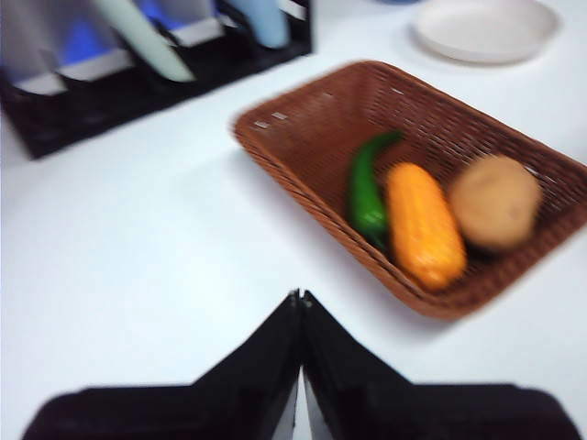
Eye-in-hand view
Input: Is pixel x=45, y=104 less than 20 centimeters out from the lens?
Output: No
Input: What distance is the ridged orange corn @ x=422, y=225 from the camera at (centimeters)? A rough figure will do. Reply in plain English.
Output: The camera is separated from the ridged orange corn @ x=422, y=225 by 31 centimeters.
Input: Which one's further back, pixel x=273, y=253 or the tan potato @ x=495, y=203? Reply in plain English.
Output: As for pixel x=273, y=253 and the tan potato @ x=495, y=203, the farther away is pixel x=273, y=253.
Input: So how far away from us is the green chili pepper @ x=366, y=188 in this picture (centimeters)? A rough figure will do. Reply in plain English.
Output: In this image, the depth of the green chili pepper @ x=366, y=188 is roughly 36 centimeters.
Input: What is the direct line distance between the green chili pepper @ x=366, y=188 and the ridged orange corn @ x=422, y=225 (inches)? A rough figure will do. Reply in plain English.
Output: Taking depth into account, the green chili pepper @ x=366, y=188 and the ridged orange corn @ x=422, y=225 are 3 inches apart.
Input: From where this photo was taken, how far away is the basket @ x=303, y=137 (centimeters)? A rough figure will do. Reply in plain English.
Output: The z-distance from the camera to the basket @ x=303, y=137 is 45 centimeters.
